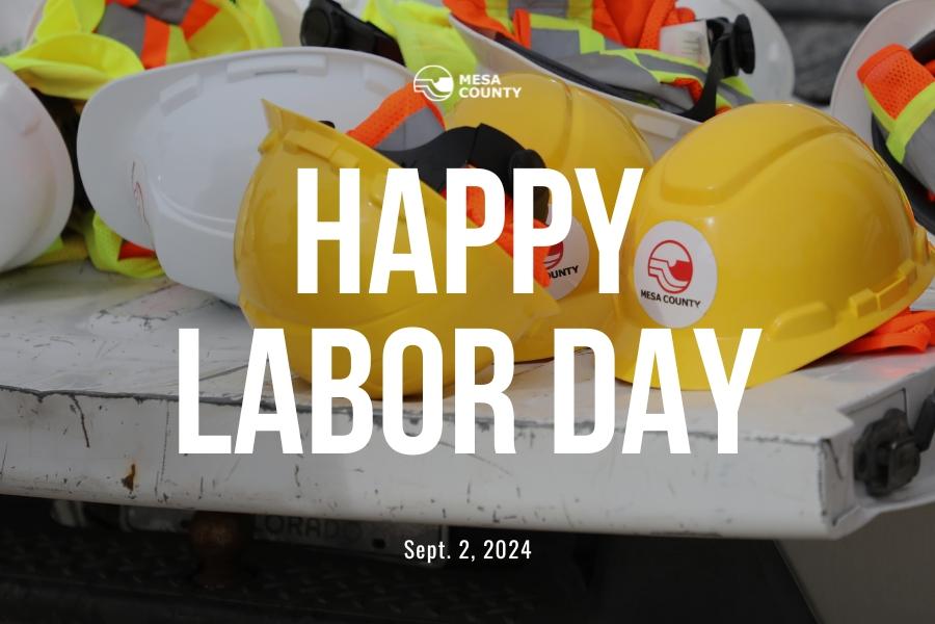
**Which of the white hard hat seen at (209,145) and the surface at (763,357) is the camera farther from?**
The white hard hat seen at (209,145)

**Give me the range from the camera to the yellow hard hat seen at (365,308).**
123.9 centimeters

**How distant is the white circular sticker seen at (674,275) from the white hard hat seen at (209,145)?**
49.5 centimeters

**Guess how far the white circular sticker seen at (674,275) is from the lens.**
130.8 centimeters

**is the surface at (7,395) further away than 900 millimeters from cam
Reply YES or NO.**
YES

